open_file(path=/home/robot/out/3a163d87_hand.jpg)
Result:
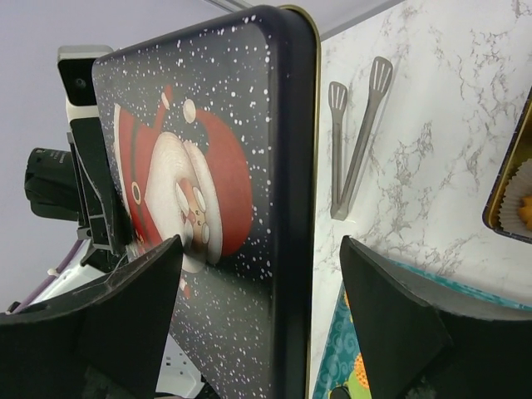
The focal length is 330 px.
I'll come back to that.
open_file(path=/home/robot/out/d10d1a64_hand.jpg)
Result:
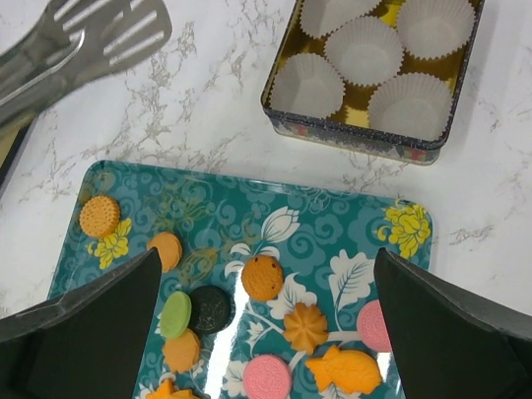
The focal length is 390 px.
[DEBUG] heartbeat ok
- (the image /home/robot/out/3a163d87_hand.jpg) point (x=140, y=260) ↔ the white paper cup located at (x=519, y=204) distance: 336 mm
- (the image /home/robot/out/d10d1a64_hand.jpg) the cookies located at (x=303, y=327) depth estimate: 340 mm
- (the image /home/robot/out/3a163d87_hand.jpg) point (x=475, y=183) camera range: 363 mm
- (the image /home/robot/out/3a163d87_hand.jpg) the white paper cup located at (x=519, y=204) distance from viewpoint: 298 mm
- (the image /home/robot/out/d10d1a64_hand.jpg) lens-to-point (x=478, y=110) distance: 365 mm
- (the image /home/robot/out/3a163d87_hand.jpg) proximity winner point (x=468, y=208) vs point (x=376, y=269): point (x=376, y=269)
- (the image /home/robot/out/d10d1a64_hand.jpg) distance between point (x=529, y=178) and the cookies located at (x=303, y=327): 242 mm
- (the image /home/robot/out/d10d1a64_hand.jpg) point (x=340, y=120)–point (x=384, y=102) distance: 45 mm
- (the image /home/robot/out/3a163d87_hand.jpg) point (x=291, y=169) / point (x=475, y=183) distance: 351 mm
